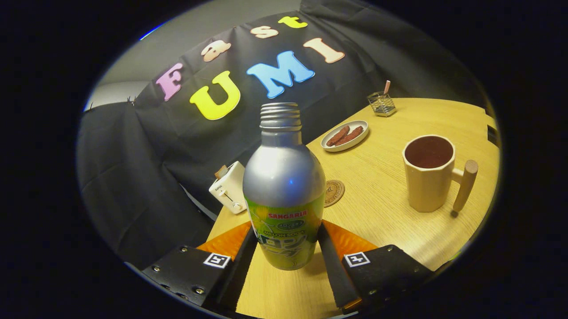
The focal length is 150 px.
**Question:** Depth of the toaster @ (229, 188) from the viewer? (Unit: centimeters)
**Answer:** 43.5

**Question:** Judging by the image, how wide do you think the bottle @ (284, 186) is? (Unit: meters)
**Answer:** 0.055

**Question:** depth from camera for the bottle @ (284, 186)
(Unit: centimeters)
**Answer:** 8.3

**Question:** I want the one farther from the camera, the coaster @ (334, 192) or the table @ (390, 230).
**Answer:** coaster

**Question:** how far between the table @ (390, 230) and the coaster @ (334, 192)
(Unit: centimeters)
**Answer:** 16.7

